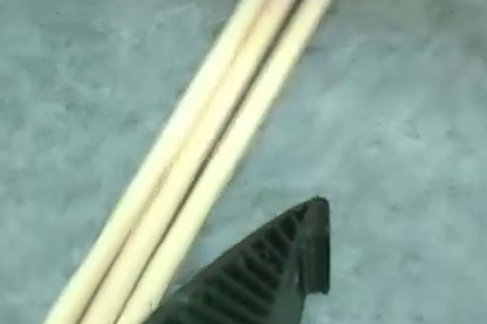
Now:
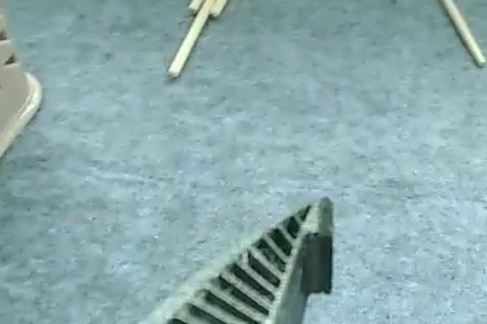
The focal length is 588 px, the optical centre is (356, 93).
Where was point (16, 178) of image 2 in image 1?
out of view
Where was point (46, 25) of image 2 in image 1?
out of view
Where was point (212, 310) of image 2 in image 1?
on the gripper
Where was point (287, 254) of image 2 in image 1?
on the gripper
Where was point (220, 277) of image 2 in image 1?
on the gripper
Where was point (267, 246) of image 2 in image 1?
on the gripper
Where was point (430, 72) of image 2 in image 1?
out of view
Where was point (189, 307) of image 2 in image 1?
on the gripper
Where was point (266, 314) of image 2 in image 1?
on the gripper
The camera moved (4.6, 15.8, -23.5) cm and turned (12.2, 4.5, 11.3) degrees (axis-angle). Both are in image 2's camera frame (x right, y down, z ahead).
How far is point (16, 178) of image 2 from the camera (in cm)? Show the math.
Same point in image 1: out of view, so can't triangulate
Depth by eye ≈ 27.6 cm
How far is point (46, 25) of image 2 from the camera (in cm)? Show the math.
Same point in image 1: out of view, so can't triangulate
Depth by eye ≈ 33.2 cm
